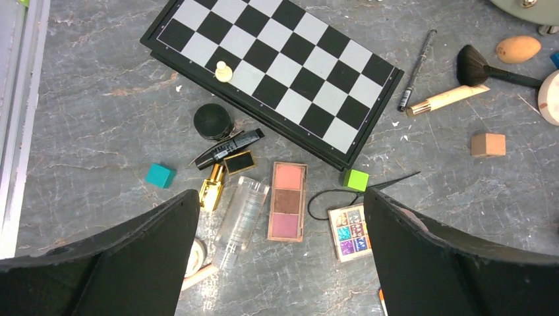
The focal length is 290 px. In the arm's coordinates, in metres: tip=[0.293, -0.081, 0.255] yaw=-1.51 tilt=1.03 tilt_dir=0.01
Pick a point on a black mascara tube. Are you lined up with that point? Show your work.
Black mascara tube: at (231, 147)
Where the gripper would land if lowered straight down: (267, 198)
Gap right in the image ≈ -0.048 m
Gap up in the image ≈ 0.066 m
Image right, in the arm's axes = (cos(yaw), sin(yaw)) = (cos(-1.51), sin(-1.51)) = (0.061, -0.998)
Image up, in the arm's axes = (-sin(yaw), cos(yaw)) = (0.998, 0.061)
Move = gap right × image right + gap up × image up = -0.048 × (0.061, -0.998) + 0.066 × (0.998, 0.061) = (0.063, 0.052) m
Goal = tip + move = (0.293, -0.081) + (0.063, 0.052) = (0.356, -0.029) m
Distance to move = √(0.063² + 0.052²) = 0.082 m
Lined up (within 0.02 m)? 0.082 ≥ 0.02, so no
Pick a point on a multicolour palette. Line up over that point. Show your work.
Multicolour palette: at (352, 241)
Where the gripper would land if lowered straight down: (267, 198)
Gap right in the image ≈ 0.115 m
Gap up in the image ≈ -0.060 m
Image right, in the arm's axes = (cos(yaw), sin(yaw)) = (cos(-1.51), sin(-1.51)) = (0.061, -0.998)
Image up, in the arm's axes = (-sin(yaw), cos(yaw)) = (0.998, 0.061)
Move = gap right × image right + gap up × image up = 0.115 × (0.061, -0.998) + (-0.060) × (0.998, 0.061) = (-0.053, -0.118) m
Goal = tip + move = (0.293, -0.081) + (-0.053, -0.118) = (0.240, -0.199) m
Distance to move = √((-0.053)² + (-0.118)²) = 0.129 m
Lined up already (within 0.02 m)? 0.129 ≥ 0.02, so no
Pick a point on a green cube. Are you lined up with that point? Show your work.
Green cube: at (356, 179)
Where the gripper would land if lowered straight down: (267, 198)
Gap right in the image ≈ 0.118 m
Gap up in the image ≈ 0.024 m
Image right, in the arm's axes = (cos(yaw), sin(yaw)) = (cos(-1.51), sin(-1.51)) = (0.061, -0.998)
Image up, in the arm's axes = (-sin(yaw), cos(yaw)) = (0.998, 0.061)
Move = gap right × image right + gap up × image up = 0.118 × (0.061, -0.998) + 0.024 × (0.998, 0.061) = (0.031, -0.116) m
Goal = tip + move = (0.293, -0.081) + (0.031, -0.116) = (0.324, -0.197) m
Distance to move = √(0.031² + (-0.116)²) = 0.120 m
Lined up (within 0.02 m)? 0.120 ≥ 0.02, so no
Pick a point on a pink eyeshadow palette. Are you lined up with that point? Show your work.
Pink eyeshadow palette: at (290, 172)
Where the gripper would land if lowered straight down: (267, 198)
Gap right in the image ≈ 0.031 m
Gap up in the image ≈ 0.034 m
Image right, in the arm's axes = (cos(yaw), sin(yaw)) = (cos(-1.51), sin(-1.51)) = (0.061, -0.998)
Image up, in the arm's axes = (-sin(yaw), cos(yaw)) = (0.998, 0.061)
Move = gap right × image right + gap up × image up = 0.031 × (0.061, -0.998) + 0.034 × (0.998, 0.061) = (0.036, -0.029) m
Goal = tip + move = (0.293, -0.081) + (0.036, -0.029) = (0.329, -0.110) m
Distance to move = √(0.036² + (-0.029)²) = 0.046 m
Lined up (within 0.02 m)? 0.046 ≥ 0.02, so no
